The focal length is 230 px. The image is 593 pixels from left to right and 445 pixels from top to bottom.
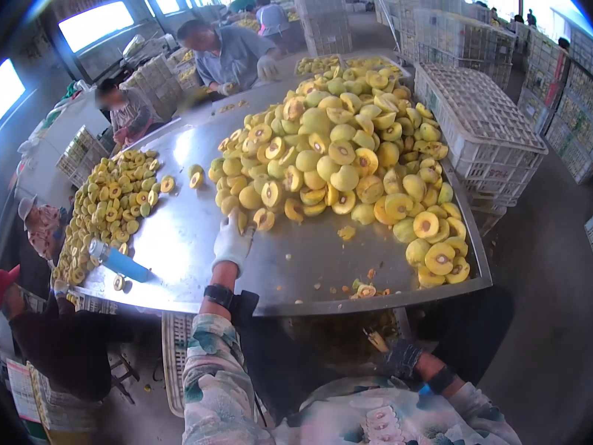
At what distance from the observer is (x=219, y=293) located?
375mm

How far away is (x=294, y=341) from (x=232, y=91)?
4.016ft

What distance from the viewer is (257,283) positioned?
531 millimetres

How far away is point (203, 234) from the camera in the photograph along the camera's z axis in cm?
65.9

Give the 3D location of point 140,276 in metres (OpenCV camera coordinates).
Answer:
(-0.521, 0.171, 0.608)

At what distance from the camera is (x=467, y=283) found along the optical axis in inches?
14.31

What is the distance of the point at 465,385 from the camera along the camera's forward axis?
245 mm

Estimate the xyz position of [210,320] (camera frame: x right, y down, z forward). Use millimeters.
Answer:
(-145, 161, 336)

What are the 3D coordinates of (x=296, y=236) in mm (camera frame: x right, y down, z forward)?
(-1, 36, 584)

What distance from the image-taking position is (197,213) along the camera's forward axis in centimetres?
71.0

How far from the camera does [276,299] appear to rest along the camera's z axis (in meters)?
0.498

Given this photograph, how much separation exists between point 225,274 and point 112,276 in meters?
0.699

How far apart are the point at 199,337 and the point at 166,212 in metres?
0.605

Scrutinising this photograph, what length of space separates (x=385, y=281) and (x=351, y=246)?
116 millimetres

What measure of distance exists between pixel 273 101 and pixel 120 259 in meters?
0.904

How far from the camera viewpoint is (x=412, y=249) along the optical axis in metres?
0.450

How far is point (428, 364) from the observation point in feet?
1.013

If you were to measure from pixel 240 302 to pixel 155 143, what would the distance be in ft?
4.221
